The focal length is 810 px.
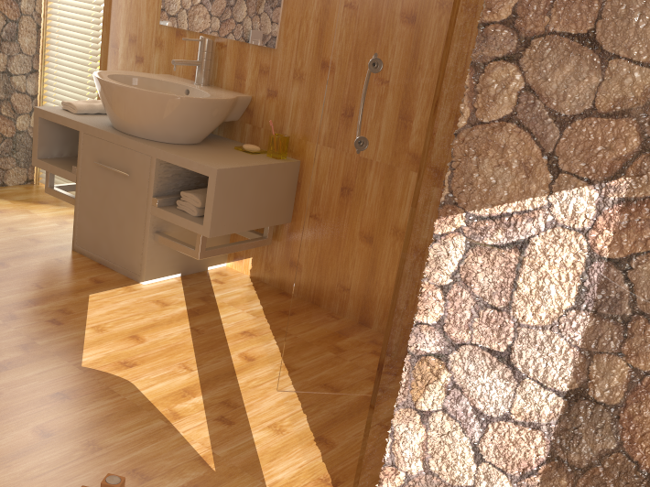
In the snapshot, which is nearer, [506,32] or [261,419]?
[506,32]

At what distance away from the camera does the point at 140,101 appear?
3153 mm

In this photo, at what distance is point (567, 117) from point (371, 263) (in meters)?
1.13

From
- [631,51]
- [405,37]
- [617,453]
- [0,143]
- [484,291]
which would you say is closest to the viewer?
[631,51]

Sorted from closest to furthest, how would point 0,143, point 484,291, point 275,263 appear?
1. point 484,291
2. point 275,263
3. point 0,143

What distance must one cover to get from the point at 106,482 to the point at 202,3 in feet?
7.78

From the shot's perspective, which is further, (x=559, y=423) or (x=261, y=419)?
(x=261, y=419)

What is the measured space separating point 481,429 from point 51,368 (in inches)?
57.8

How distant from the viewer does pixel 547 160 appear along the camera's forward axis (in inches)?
57.3

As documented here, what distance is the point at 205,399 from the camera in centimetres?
248

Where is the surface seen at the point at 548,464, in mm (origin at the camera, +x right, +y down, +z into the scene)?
(419, 415, 1529)

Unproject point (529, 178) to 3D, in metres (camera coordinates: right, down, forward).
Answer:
(0.36, -0.12, 1.48)

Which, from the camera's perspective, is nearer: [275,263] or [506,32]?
[506,32]

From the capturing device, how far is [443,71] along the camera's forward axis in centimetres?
155

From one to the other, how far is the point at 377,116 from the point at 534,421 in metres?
1.10

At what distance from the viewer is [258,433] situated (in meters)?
2.34

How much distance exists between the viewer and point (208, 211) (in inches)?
119

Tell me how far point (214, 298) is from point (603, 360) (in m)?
2.07

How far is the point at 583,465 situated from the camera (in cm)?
149

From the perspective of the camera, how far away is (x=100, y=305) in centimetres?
303

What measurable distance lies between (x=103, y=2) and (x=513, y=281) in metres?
3.08

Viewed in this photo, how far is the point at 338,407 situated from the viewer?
8.44ft

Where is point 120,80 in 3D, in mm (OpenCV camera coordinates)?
(-889, -709, 3518)
